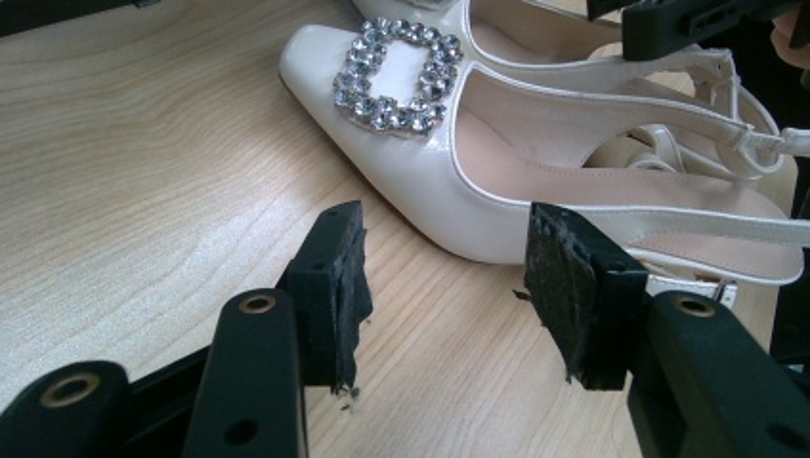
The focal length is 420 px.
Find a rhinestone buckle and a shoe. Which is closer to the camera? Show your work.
Rhinestone buckle: pixel (379, 113), depth ≈ 14.7 cm
Shoe: pixel (495, 144), depth ≈ 19.9 cm
Comparison: 14.7 < 19.9
Closer to the camera: rhinestone buckle
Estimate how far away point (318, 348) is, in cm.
7.7
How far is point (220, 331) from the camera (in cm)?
6.4
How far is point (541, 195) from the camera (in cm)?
18.7
